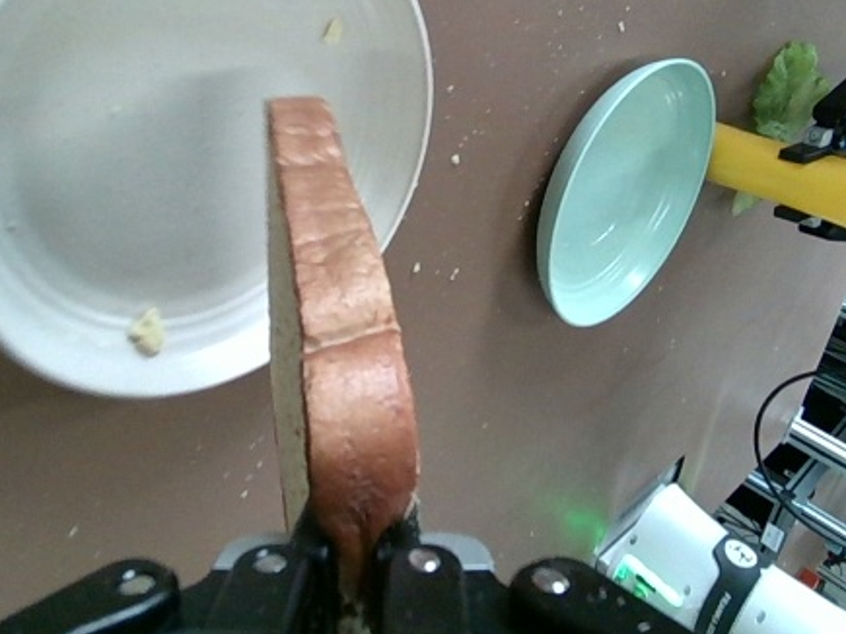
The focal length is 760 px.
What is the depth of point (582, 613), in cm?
10.2
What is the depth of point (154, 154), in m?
0.273
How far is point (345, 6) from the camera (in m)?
0.309
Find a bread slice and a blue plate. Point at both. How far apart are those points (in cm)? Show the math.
Bread slice: pixel (347, 424), depth ≈ 12.5 cm
Blue plate: pixel (631, 170), depth ≈ 56.2 cm
Difference in the image plane ≈ 18.9 cm
Depth difference = 56.2 - 12.5 = 43.7 cm
Distance = √(difference in the image plane² + depth difference²) = √(18.9² + 43.7²) = 47.6 cm
